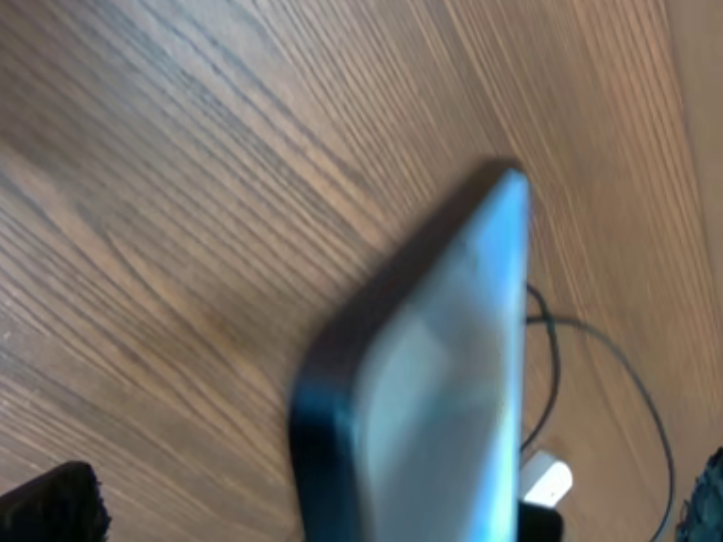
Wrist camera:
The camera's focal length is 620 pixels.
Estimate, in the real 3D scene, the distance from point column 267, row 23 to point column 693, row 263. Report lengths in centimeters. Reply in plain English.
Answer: It comes to 48 centimetres.
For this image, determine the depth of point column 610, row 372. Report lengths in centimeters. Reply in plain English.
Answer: Close to 58 centimetres.
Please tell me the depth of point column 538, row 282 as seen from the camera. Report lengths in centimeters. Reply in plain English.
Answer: Approximately 47 centimetres.
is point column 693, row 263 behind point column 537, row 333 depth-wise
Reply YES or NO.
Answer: YES
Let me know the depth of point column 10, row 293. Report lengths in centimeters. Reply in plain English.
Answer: Approximately 29 centimetres.
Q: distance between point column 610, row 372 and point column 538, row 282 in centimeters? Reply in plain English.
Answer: About 18 centimetres apart.
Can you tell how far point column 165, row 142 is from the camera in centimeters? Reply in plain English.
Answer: About 30 centimetres from the camera.
